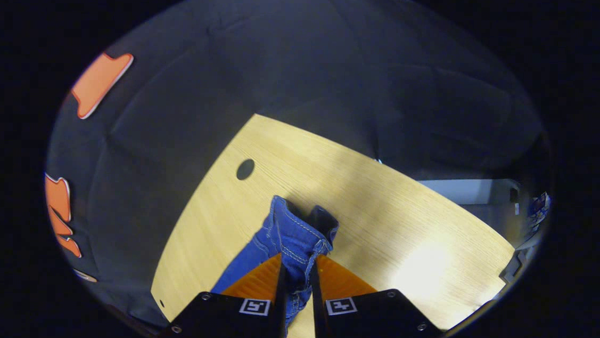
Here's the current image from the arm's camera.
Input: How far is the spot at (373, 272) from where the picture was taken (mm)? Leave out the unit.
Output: 154
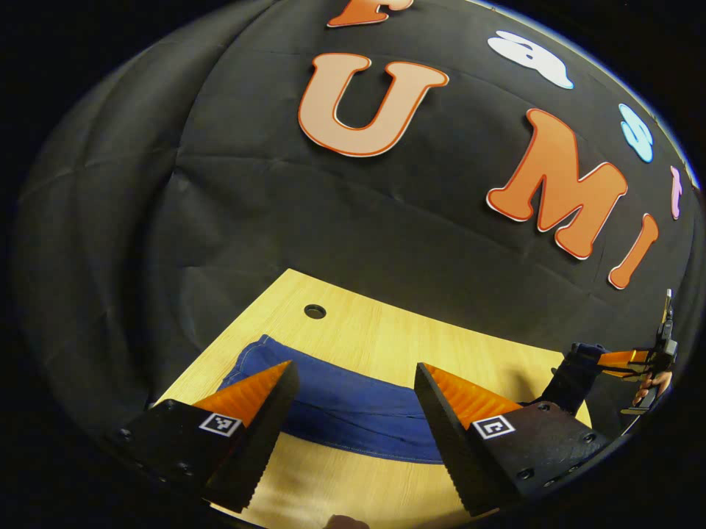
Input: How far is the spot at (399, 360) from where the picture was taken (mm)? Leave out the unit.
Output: 510
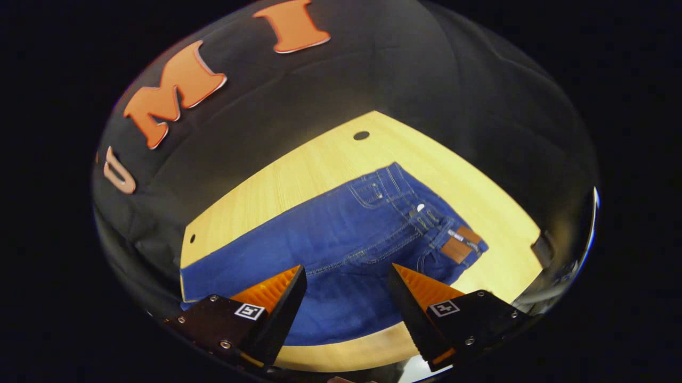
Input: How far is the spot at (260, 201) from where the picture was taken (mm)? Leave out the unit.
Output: 467
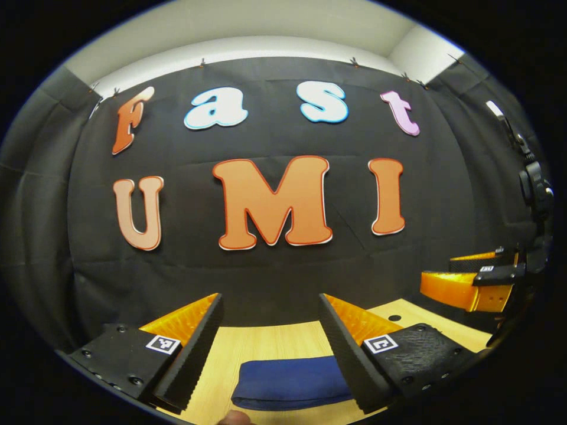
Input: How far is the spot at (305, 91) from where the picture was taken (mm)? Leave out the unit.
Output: 622
